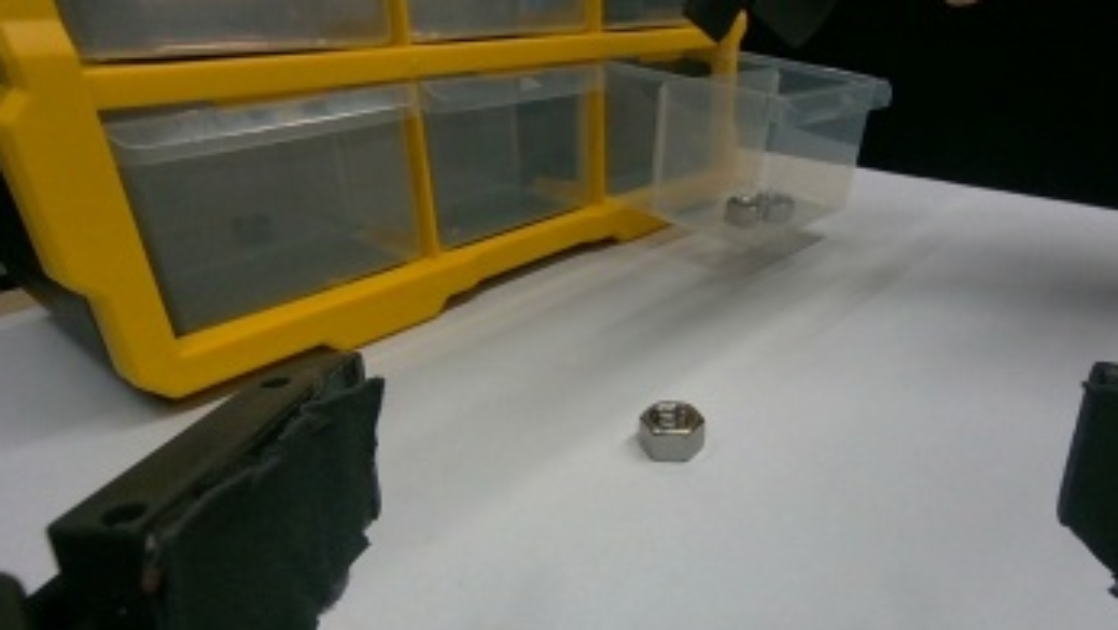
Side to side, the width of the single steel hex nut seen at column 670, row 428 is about 2.2 cm.
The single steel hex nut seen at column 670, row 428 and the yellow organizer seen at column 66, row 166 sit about 20.6 cm from each other.
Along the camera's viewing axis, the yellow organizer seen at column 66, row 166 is 21.3 cm out.
